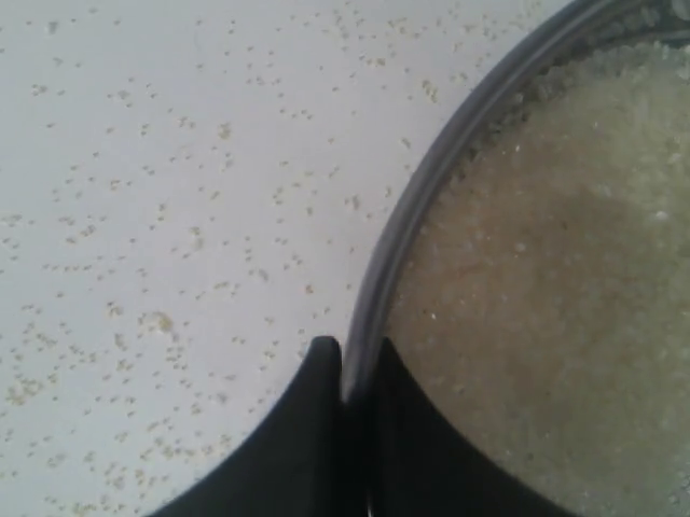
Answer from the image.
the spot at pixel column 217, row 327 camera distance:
22.0 cm.
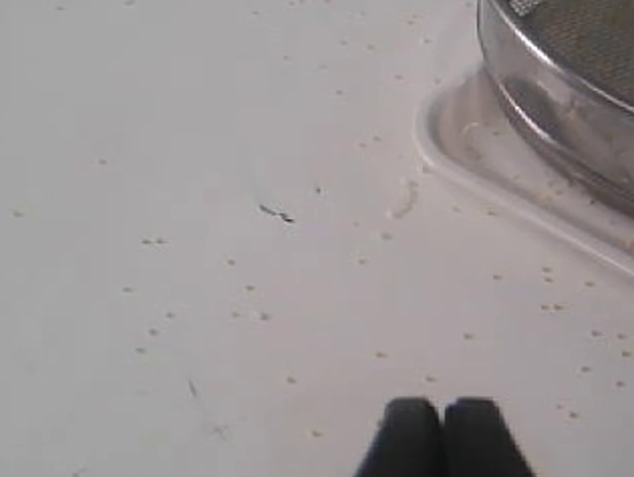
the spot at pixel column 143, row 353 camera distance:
28.9 cm.
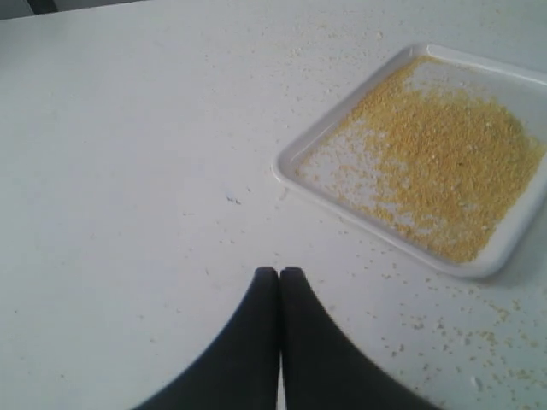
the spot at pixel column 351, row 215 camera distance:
31.8 cm.
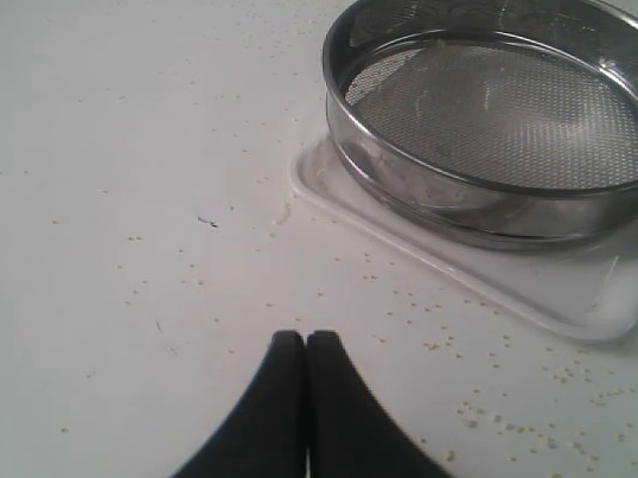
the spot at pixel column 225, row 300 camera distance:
28.1 cm.
